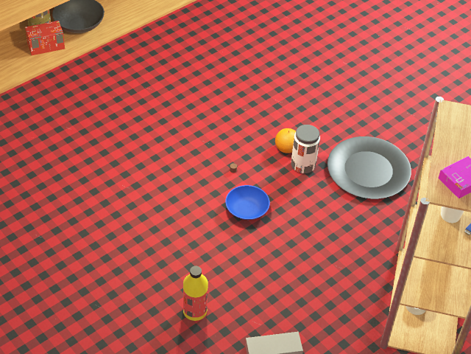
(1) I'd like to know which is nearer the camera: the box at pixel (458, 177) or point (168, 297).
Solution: The box at pixel (458, 177)
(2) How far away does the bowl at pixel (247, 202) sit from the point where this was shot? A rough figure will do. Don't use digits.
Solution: Ten feet
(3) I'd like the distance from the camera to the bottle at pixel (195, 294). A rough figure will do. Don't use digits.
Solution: Eight feet
